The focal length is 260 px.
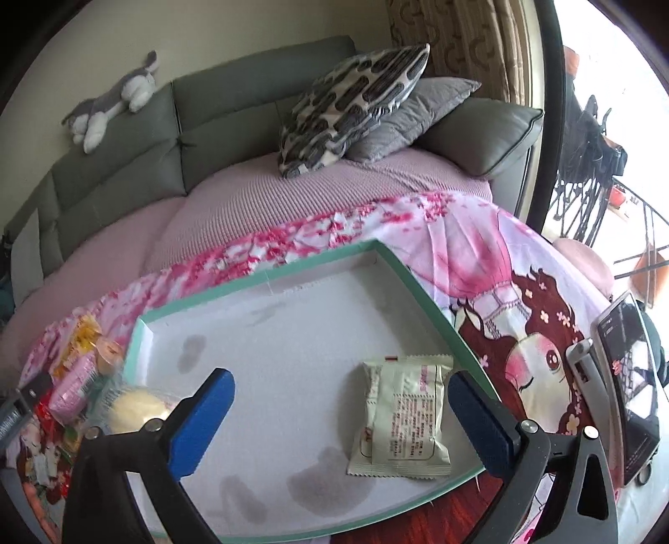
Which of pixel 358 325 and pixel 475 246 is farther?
pixel 475 246

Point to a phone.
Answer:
(627, 377)

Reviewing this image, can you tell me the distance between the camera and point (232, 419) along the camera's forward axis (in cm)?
17.2

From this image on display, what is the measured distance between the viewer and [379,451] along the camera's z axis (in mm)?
137

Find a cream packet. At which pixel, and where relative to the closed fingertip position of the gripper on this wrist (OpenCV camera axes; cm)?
(404,419), offset (3.9, 4.0, 1.4)

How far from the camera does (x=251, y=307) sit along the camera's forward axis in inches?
10.11

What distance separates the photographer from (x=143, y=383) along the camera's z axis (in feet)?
0.65

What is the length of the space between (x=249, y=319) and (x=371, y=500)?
0.20 m

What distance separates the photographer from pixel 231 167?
0.74 metres

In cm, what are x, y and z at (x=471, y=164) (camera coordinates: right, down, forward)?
(29.2, -28.9, 46.2)

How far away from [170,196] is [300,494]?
1.01 meters

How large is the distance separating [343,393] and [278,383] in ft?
0.17

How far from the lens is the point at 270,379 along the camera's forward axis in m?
0.20

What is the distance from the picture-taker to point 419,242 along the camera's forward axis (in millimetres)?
300

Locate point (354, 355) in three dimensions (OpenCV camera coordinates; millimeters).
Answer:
(12, 48, 202)

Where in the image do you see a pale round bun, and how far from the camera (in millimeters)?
[136,408], 133 millimeters

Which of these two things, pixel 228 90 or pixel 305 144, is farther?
pixel 228 90

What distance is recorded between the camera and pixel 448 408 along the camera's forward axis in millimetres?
152

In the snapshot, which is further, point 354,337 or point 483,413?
point 354,337

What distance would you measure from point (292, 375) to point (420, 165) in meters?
0.49
